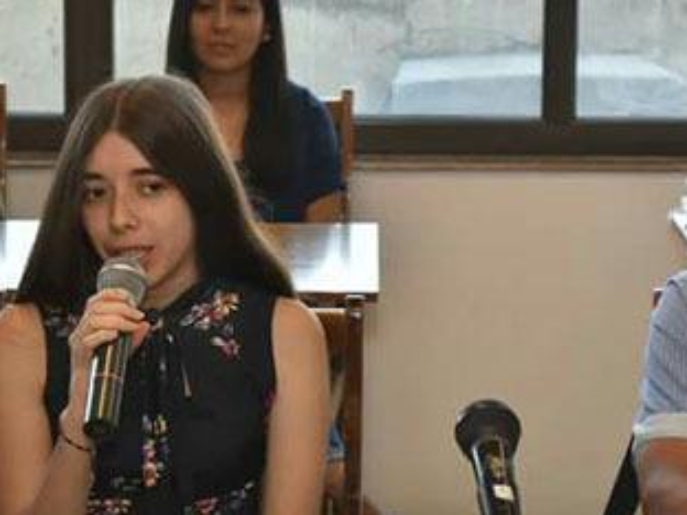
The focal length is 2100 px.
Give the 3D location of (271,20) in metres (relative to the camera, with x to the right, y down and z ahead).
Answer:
(-0.14, -0.46, 4.12)

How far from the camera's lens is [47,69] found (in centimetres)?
434

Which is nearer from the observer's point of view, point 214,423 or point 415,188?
point 214,423

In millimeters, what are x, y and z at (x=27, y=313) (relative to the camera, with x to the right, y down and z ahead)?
(-353, 63, 2336)

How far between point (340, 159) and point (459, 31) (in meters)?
0.46

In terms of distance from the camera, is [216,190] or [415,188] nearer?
[216,190]

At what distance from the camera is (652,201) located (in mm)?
4335

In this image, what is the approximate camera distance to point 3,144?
410 centimetres

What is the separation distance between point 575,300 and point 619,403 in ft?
0.77

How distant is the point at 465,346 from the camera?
4.38 meters

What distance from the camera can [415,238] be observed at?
433cm

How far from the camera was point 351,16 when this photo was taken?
4374 mm

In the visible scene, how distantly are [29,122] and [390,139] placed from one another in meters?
0.75

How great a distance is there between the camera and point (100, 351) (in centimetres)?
199

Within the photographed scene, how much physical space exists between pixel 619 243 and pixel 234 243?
205 centimetres

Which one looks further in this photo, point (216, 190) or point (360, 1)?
point (360, 1)

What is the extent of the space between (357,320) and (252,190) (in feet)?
5.55

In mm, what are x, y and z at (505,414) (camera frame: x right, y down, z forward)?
(122, 119, 1591)

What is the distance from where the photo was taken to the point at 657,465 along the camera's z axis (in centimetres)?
228

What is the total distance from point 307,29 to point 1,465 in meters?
2.24

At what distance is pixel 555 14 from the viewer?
433 cm
